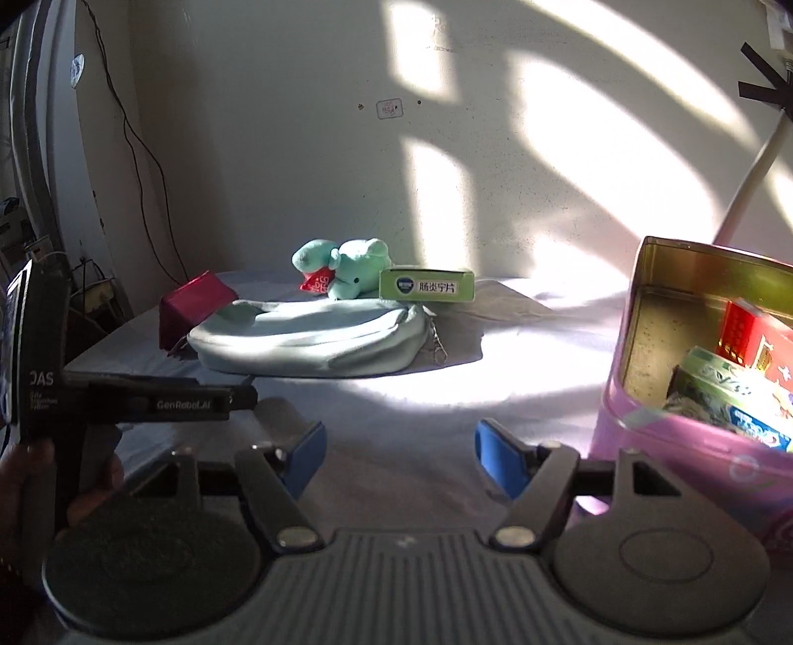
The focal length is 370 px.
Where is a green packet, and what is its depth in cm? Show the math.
Pixel: (400, 283)
Edges: (379, 282), (474, 286)
Apparent size = √((474 − 379)² + (286 − 282)²) = 95 px
Actual size ≈ 7.9 cm
Depth = focal length × actual size / apparent size = 370 × 7.9 / 95 = 30.8 cm
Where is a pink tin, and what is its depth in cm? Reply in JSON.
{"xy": [684, 285], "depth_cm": 31.6}
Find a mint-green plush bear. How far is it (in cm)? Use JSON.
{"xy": [356, 263], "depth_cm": 39.2}
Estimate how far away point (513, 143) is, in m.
0.35
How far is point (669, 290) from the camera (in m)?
0.33
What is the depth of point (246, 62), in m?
0.40
